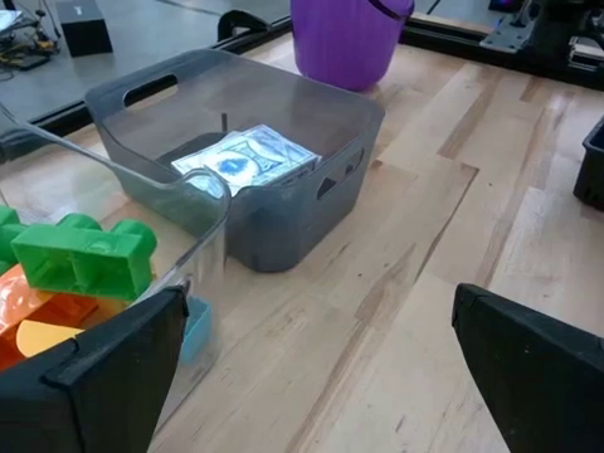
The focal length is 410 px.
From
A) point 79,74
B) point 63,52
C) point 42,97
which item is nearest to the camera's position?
point 42,97

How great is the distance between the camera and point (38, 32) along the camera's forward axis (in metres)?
3.255

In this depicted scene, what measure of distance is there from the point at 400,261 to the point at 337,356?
0.302 feet

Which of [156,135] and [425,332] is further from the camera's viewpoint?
[156,135]

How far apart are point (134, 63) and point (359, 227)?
327.2 centimetres

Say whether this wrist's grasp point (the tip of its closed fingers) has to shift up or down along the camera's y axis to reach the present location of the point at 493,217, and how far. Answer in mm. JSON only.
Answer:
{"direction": "up", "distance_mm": 28}

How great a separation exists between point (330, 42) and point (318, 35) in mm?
14

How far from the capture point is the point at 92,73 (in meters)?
2.893

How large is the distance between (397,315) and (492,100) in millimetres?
377

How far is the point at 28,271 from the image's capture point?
20.5cm

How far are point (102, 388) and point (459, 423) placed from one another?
0.644 ft

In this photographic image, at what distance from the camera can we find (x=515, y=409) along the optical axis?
8.4 cm

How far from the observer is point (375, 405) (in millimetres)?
213

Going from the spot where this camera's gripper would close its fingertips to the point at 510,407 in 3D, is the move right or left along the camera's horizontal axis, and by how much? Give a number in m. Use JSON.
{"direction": "right", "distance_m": 0.037}

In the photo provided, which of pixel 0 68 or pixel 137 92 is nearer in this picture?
pixel 137 92

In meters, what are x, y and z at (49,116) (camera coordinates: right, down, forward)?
(-0.250, -0.109, 0.392)

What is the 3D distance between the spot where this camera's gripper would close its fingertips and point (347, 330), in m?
0.144

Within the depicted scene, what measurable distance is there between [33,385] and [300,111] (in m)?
0.318

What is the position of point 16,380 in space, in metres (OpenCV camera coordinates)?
(-0.042, 0.023, 0.058)

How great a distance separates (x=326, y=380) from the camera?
222mm

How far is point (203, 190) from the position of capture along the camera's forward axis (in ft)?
0.835

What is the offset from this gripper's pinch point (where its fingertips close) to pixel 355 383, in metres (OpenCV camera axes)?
(0.023, 0.065, 0.112)

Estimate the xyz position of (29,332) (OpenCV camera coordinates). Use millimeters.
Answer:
(-130, 51, 187)

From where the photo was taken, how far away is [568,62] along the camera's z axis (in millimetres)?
571

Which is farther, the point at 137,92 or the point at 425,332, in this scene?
the point at 137,92

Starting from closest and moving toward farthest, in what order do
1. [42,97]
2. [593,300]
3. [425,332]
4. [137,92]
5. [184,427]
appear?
1. [184,427]
2. [425,332]
3. [593,300]
4. [137,92]
5. [42,97]

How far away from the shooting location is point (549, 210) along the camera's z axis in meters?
0.349
